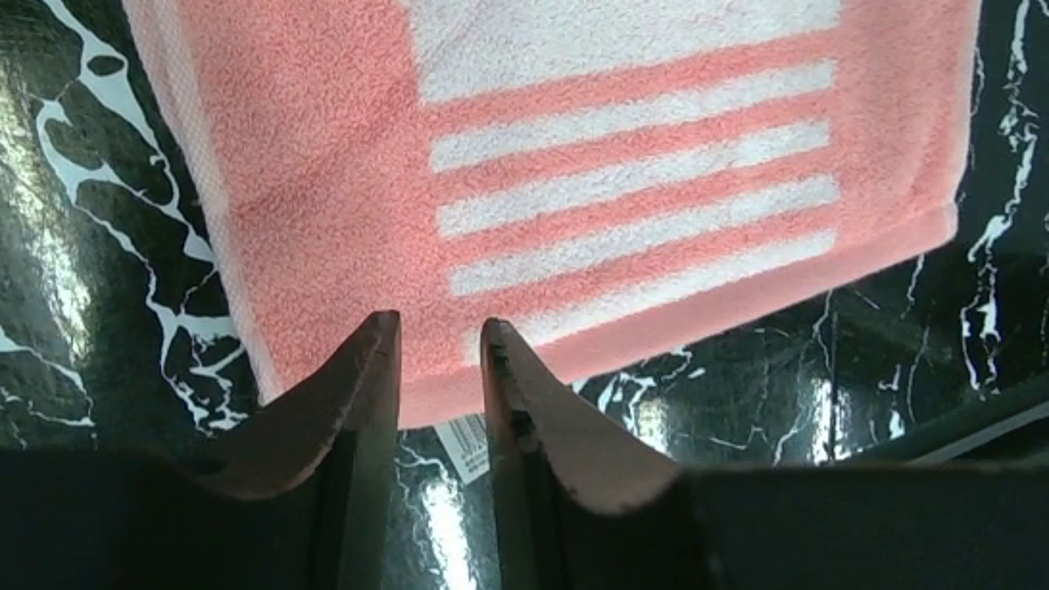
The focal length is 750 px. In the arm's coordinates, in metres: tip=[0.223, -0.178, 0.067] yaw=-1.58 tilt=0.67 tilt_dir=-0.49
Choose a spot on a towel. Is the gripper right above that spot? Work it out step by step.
Towel: at (590, 56)
Going straight down, the gripper lands at: (379, 261)
Gap right in the image: about 0.058 m
Gap up in the image: about 0.052 m
Image right, in the arm's axes = (cos(yaw), sin(yaw)) = (cos(-1.58), sin(-1.58)) = (-0.009, -1.000)
Image up, in the arm's axes = (-sin(yaw), cos(yaw)) = (1.000, -0.009)
Move = gap right * image right + gap up * image up = 0.058 * (-0.009, -1.000) + 0.052 * (1.000, -0.009) = (0.051, -0.058) m
Goal = tip + move = (0.223, -0.178) + (0.051, -0.058) = (0.274, -0.236) m
Distance to move = sqrt(0.051^2 + (-0.058)^2) = 0.077 m
Lined up (within 0.02 m)? 0.077 >= 0.02, so no
